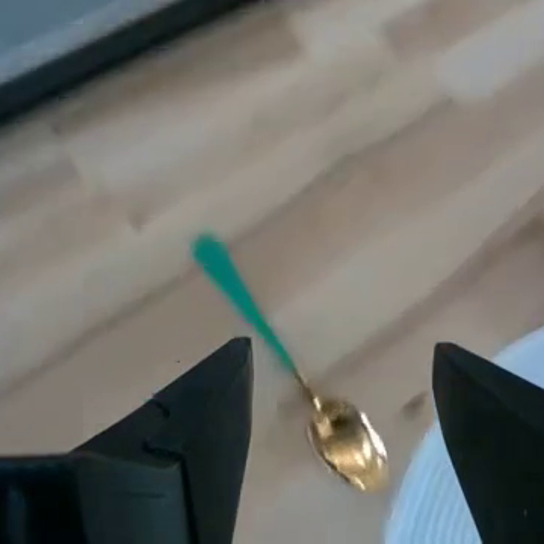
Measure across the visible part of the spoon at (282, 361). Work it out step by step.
Actual size ≈ 17.5 cm
Opposite edges: (192, 248), (381, 484)
Size in pixels = √((381 − 192)² + (484 − 248)²) = 302 px
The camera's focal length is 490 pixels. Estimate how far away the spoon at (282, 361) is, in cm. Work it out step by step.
Distance from the camera = focal length × actual size ÷ size in pixels = 490 × 17.5 ÷ 302 = 28.4 cm
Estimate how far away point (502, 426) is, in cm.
7.7
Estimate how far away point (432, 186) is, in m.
0.32
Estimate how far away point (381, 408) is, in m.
0.29
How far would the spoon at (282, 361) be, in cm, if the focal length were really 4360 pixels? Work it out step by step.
Distance from the camera = focal length × actual size ÷ size in pixels = 4360 × 17.5 ÷ 302 = 252.6 cm
